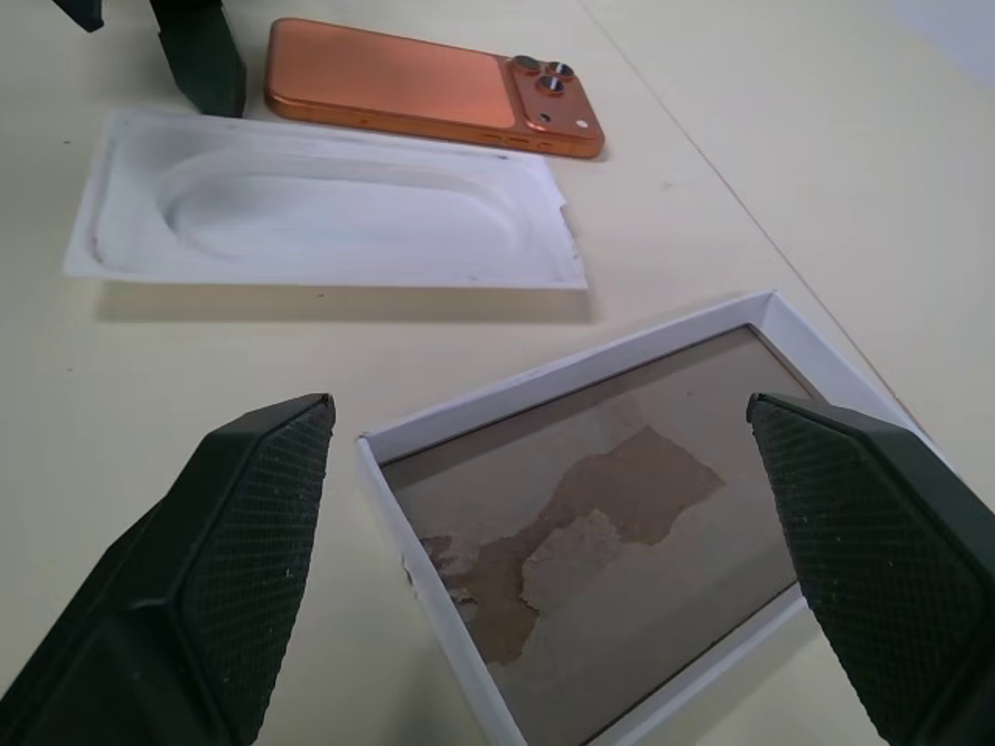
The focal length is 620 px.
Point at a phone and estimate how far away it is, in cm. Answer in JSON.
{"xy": [344, 76], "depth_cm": 28.2}
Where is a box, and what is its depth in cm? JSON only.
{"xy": [579, 508], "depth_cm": 19.0}
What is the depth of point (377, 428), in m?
0.173
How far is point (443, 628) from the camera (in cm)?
14.7
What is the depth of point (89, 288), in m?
0.192
